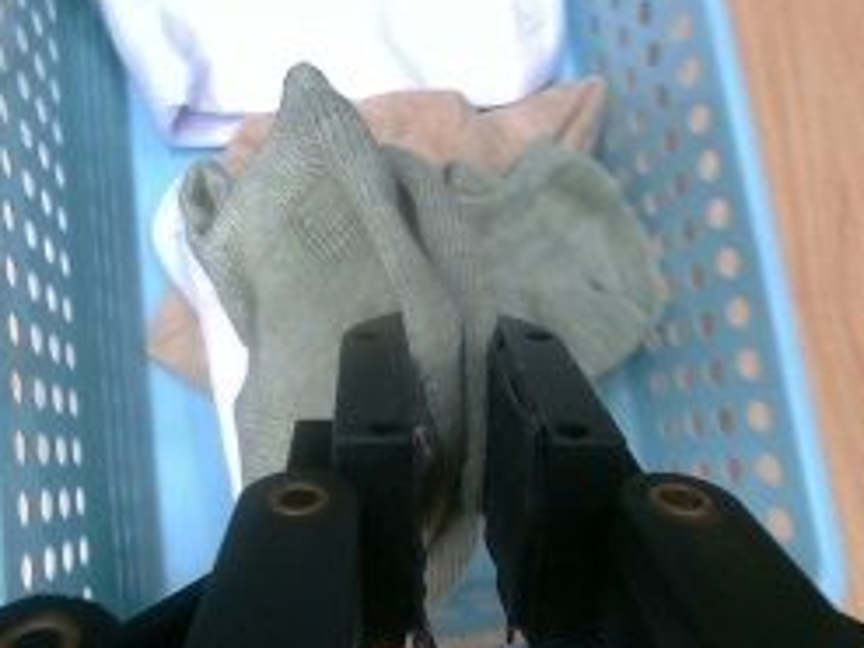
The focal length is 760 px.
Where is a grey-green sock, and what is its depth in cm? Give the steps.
Location: (554, 222)
Endpoints: (525, 152), (609, 371)
Size in the image = sqrt((609 - 525)^2 + (371 - 152)^2) = 235 px
Physical size: about 7.6 cm
Depth = focal length * physical size / size in the image = 760 * 7.6 / 235 = 24.6 cm
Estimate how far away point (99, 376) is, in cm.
25.6
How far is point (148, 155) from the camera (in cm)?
27.3
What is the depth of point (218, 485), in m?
0.257
